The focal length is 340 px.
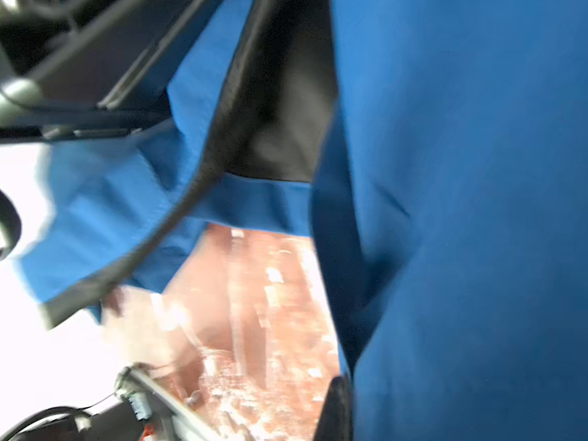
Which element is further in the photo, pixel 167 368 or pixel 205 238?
pixel 167 368

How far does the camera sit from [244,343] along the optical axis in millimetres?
258

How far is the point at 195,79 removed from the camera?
0.122 meters

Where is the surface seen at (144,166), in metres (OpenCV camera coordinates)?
(-0.059, -0.021, 0.150)

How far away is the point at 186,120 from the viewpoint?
0.429 ft

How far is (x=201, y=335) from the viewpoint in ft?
1.050

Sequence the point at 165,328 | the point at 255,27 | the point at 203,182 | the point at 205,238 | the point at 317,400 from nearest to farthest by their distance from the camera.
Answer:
the point at 255,27 < the point at 203,182 < the point at 317,400 < the point at 205,238 < the point at 165,328

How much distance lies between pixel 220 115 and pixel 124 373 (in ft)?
1.838

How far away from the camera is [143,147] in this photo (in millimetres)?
149

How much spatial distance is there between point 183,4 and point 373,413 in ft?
0.351

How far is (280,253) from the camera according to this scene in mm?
197

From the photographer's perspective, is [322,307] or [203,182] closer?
[203,182]

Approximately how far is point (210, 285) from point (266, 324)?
0.241 feet

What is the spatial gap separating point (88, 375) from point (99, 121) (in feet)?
2.642

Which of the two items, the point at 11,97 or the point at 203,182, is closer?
the point at 11,97

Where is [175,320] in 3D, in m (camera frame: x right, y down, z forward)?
(-0.112, 0.090, 0.369)

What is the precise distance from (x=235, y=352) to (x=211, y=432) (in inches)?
5.16

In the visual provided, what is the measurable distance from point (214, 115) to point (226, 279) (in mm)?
154

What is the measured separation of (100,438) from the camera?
1.560 feet

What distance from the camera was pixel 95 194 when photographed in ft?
0.528

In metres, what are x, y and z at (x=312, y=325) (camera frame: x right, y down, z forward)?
(0.012, 0.052, 0.188)

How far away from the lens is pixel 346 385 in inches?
3.47

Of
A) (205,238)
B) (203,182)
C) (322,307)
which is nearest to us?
(203,182)
